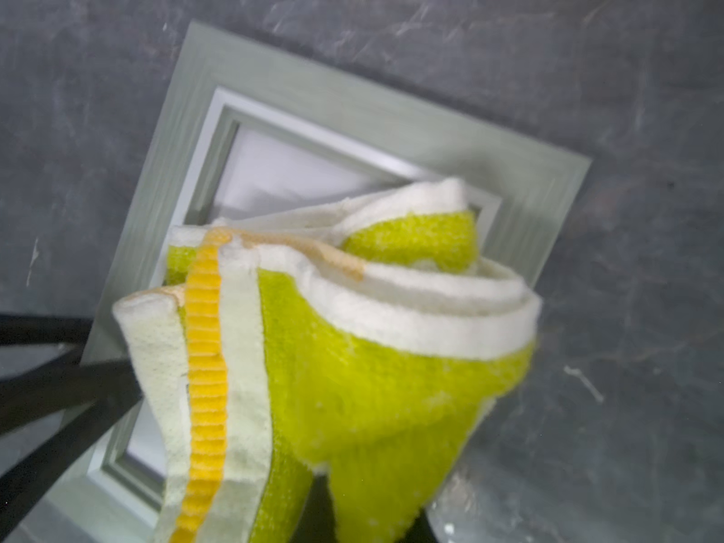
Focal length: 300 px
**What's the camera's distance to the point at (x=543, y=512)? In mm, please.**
105

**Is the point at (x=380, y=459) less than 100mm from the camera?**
Yes.

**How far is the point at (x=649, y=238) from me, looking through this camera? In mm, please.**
98

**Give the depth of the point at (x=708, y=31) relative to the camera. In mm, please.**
94

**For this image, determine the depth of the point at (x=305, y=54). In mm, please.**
125

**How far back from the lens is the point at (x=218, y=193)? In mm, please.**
128

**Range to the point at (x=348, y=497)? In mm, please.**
62

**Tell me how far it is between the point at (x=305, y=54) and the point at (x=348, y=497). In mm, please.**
143

